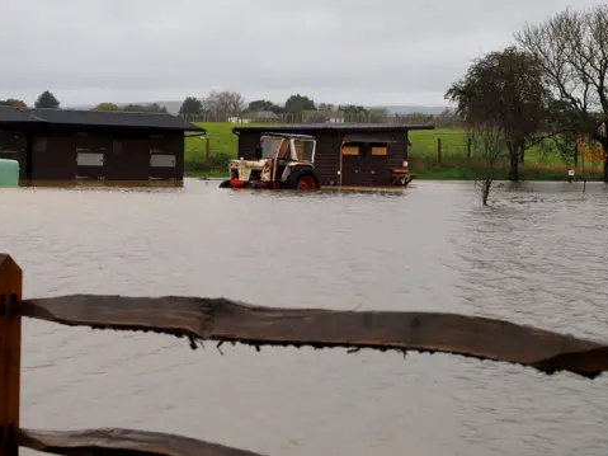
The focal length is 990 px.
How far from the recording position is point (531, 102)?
179 ft

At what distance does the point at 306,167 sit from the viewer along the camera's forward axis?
38563mm

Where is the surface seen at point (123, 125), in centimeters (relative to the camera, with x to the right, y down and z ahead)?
(-802, -457, 4422)

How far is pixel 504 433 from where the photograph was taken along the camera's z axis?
19.8 feet

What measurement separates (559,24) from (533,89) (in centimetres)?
462

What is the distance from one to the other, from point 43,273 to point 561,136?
4806 cm

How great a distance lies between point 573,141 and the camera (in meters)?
56.0

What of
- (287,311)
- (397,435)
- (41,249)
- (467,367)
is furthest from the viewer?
(41,249)

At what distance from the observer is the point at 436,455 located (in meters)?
5.61

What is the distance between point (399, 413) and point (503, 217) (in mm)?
19581

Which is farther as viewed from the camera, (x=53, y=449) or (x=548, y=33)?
(x=548, y=33)

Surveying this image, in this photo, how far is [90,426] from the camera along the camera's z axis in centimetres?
594

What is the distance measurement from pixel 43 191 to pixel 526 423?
29553 millimetres

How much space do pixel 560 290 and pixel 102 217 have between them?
12847 millimetres

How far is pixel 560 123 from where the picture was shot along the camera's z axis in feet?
181

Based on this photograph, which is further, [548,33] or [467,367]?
[548,33]

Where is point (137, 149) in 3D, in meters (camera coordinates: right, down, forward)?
(-7.61, -3.60, 45.48)

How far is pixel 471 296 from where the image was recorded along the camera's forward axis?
1119cm

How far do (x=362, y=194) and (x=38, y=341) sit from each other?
30.0m

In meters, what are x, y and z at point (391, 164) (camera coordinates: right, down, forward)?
(4.22, -3.06, 47.92)

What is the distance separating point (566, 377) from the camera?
752 centimetres

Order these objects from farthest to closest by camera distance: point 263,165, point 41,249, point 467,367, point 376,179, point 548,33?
1. point 548,33
2. point 376,179
3. point 263,165
4. point 41,249
5. point 467,367

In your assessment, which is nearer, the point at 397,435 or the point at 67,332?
the point at 397,435
